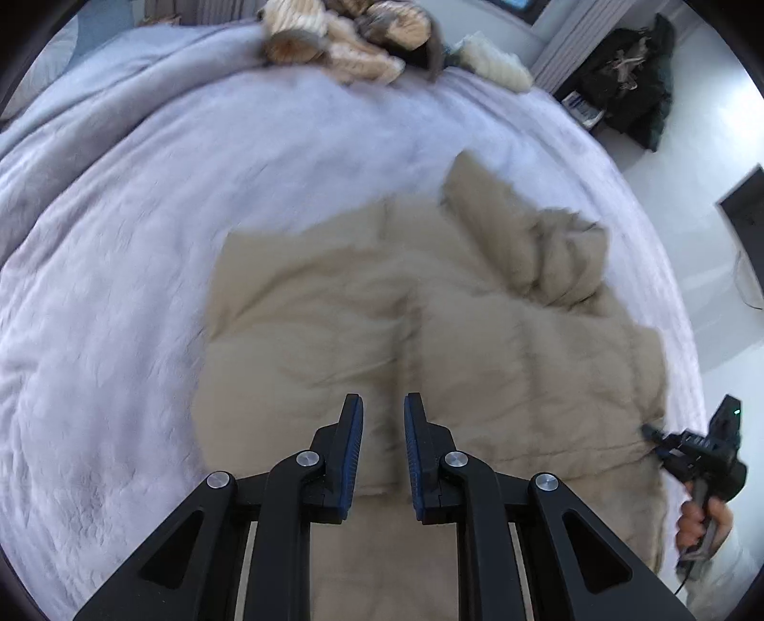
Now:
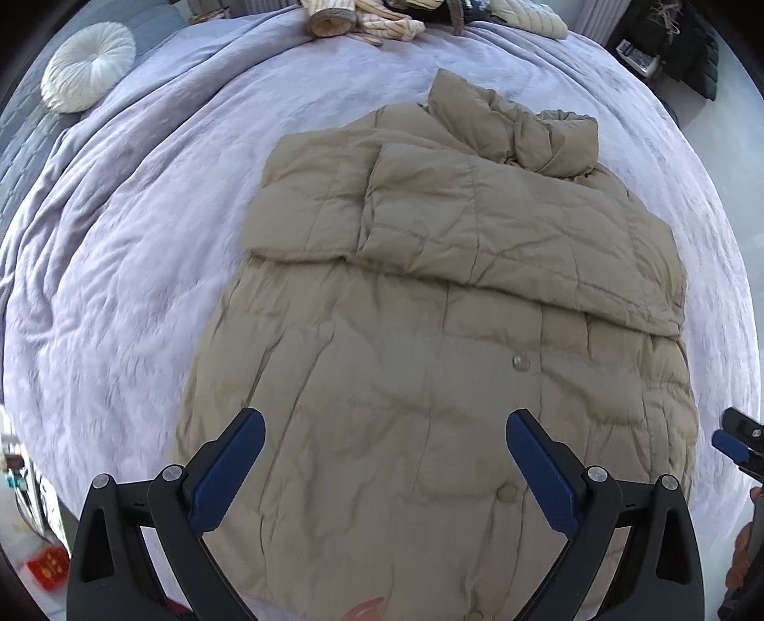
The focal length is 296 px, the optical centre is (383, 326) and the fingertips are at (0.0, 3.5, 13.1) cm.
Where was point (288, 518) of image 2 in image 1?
out of view
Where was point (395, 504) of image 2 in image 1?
out of view
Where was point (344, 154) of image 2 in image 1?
[350, 295]
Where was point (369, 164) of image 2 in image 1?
[391, 314]
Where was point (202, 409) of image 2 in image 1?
out of view
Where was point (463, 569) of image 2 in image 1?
out of view
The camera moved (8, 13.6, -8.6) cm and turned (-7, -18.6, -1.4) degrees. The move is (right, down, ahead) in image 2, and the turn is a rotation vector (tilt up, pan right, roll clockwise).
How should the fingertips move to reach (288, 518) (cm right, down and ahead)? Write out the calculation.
Match in image 1: out of view, so can't triangulate
Estimated depth ≈ 16.1 cm
Right of the camera ≈ -6.4 cm
Down from the camera ≈ 12.9 cm
Offset = (right, down, depth) - fingertips = (-6.4, 12.9, 16.1) - (0.0, 3.5, 13.1) = (-6.4, 9.4, 3.0) cm
Would the fingertips close on that exact spot? no
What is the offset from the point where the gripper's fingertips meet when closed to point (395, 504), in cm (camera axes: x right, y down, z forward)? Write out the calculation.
Match in image 1: out of view, so can't triangulate
Estimated depth ≈ 17.2 cm
Right of the camera ≈ 0.8 cm
Down from the camera ≈ 11.9 cm
Offset = (right, down, depth) - fingertips = (0.8, 11.9, 17.2) - (0.0, 3.5, 13.1) = (0.8, 8.4, 4.1) cm
Would the fingertips close on that exact spot? no
